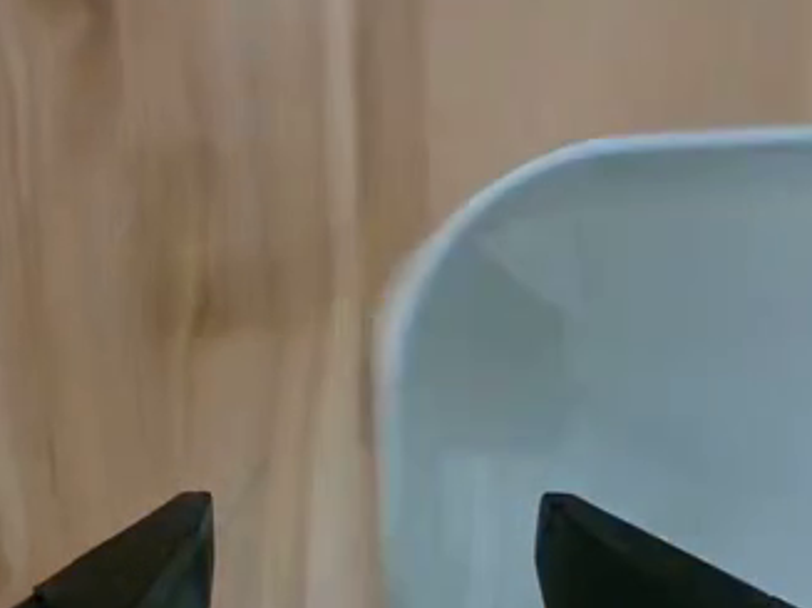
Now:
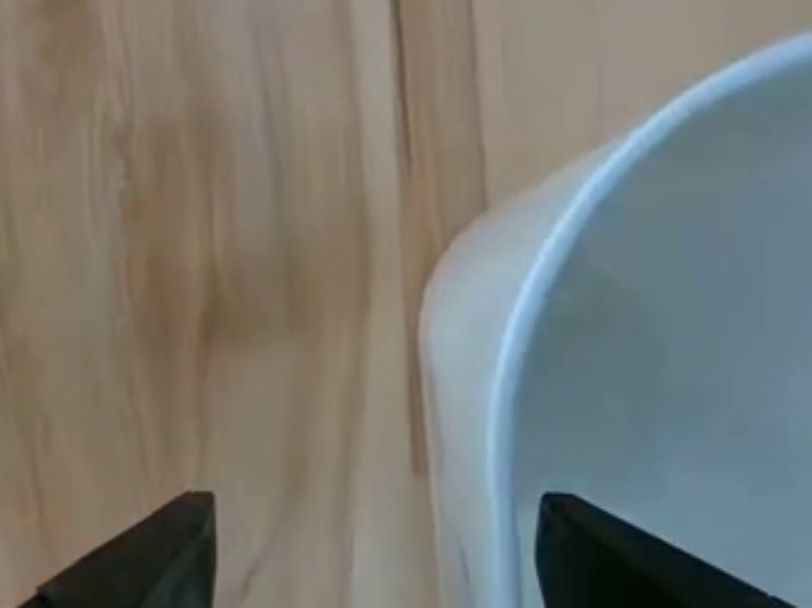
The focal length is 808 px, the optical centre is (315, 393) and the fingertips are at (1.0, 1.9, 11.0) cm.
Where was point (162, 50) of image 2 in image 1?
[173, 93]
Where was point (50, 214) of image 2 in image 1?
[73, 221]
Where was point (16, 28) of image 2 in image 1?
[54, 69]
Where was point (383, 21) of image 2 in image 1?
[347, 73]
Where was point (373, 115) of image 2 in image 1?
[337, 146]
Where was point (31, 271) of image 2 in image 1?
[55, 267]
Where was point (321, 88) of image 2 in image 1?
[298, 126]
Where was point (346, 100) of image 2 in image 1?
[317, 136]
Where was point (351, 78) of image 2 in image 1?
[322, 118]
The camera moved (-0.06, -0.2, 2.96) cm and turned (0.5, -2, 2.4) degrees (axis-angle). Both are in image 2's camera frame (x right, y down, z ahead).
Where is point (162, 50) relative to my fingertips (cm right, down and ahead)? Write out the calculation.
In image 1: (173, 93)
Lens distortion: small
Without the rotation = (173, 93) rotated by (-0.5, 2, -2.4) degrees = (190, 108)
Parallax in y = 108 − 50 = 58 px
Pixels from centre = 108 − 393 = -285 px
Depth = (focal length × move down − pixels from centre × move ahead) ÷ parallax = (808 × (-0.2) − (-285) × 2.96) ÷ 58 = (-161.6 − (-843.6)) ÷ 58 = 682 ÷ 58 = 11.8 cm
Right of the camera = (x − centre x) × depth ÷ focal length = (162 − 315) × 11.8 ÷ 808 = -2.2 cm
Down from the camera = (y − centre y) × depth ÷ focal length = (50 − 393) × 11.8 ÷ 808 = -5.0 cm
Offset = (right, down, depth) − fingertips = (-2.2, -5.0, 11.8) − (1.0, 1.9, 11.0) = (-3.2, -6.9, 0.8) cm
Would closing now pinch that exact spot? no
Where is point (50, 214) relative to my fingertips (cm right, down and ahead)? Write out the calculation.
In image 1: (73, 221)
Lens distortion: small
Without the rotation = (73, 221) rotated by (-0.5, 2, -2.4) degrees = (97, 240)
Parallax in x = 97 − 50 = 47 px
Pixels from centre = 97 − 315 = -218 px
Depth = (focal length × move right − pixels from centre × move ahead) ÷ parallax = (808 × (-0.06) − (-218) × 2.96) ÷ 47 = (-48.48 − (-645.28)) ÷ 47 = 596.8 ÷ 47 = 12.7 cm
Right of the camera = (x − centre x) × depth ÷ focal length = (50 − 315) × 12.7 ÷ 808 = -4.2 cm
Down from the camera = (y − centre y) × depth ÷ focal length = (214 − 393) × 12.7 ÷ 808 = -2.8 cm
Offset = (right, down, depth) − fingertips = (-4.2, -2.8, 12.7) − (1.0, 1.9, 11.0) = (-5.2, -4.7, 1.7) cm
Would closing now pinch that exact spot? no
